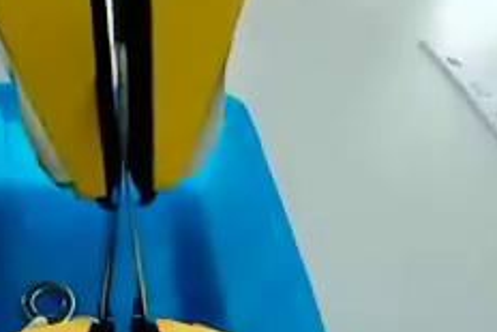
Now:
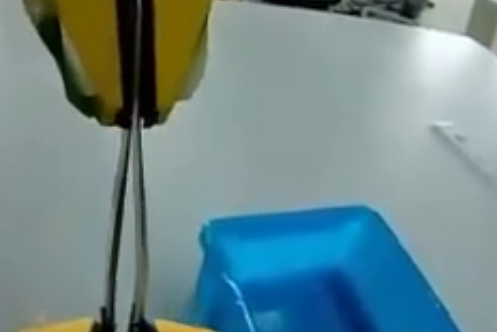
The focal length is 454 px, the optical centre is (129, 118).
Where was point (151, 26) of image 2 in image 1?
moved
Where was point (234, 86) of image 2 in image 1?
out of view
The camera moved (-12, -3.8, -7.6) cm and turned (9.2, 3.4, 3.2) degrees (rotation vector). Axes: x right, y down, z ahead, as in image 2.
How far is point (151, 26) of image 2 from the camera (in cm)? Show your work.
Match in image 1: it moved, so can't triangulate
Depth by eye ≈ 9.2 cm
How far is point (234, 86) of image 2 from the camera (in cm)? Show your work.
Match in image 1: out of view, so can't triangulate
Depth by eye ≈ 50.6 cm
